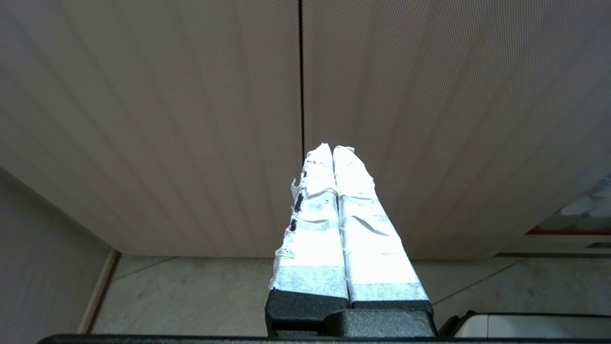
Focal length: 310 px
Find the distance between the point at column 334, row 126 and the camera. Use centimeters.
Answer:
34.2 cm.
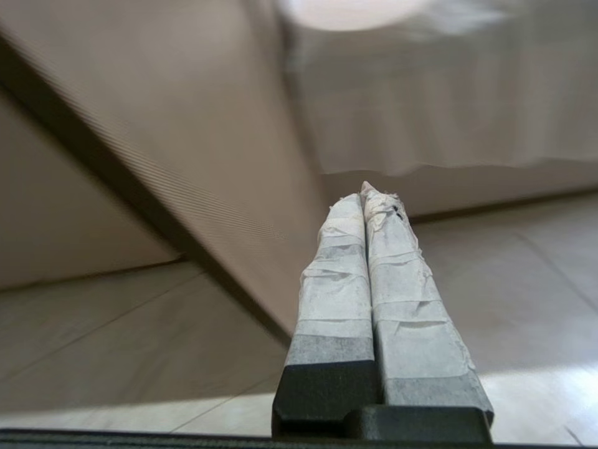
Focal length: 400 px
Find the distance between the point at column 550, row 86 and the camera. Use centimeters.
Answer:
61.3 cm.
